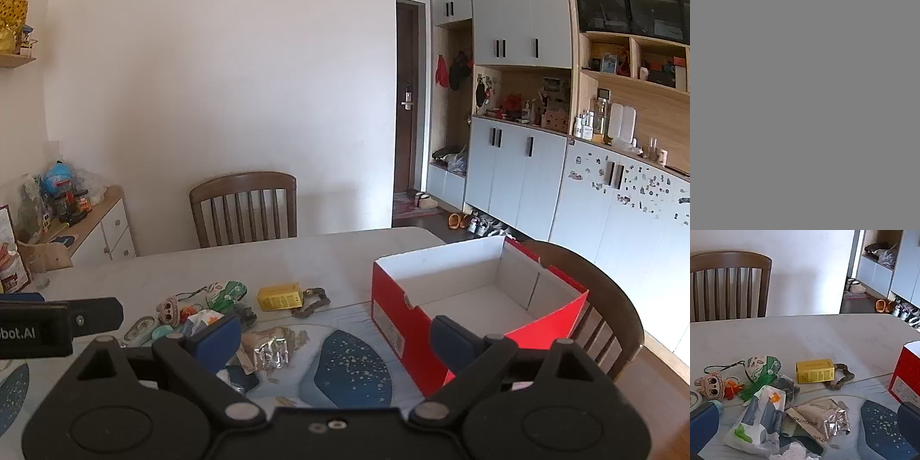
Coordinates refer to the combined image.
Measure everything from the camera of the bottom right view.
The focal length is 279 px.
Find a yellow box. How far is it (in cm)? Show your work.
Position in the image: (815, 371)
Edges: (796, 373), (834, 369)
Apparent size = √((834 − 796)² + (373 − 369)²) = 38 px
Real size ≈ 7.3 cm
Depth = focal length × real size ÷ apparent size = 279 × 7.3 ÷ 38 = 53.6 cm
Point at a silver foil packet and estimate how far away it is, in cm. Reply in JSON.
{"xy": [824, 419], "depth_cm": 44.4}
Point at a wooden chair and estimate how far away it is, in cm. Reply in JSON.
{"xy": [724, 259], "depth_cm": 119.1}
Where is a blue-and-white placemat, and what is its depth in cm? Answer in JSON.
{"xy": [879, 424], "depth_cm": 46.1}
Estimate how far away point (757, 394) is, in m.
0.41
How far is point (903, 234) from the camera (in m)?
2.37
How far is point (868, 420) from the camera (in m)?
0.47
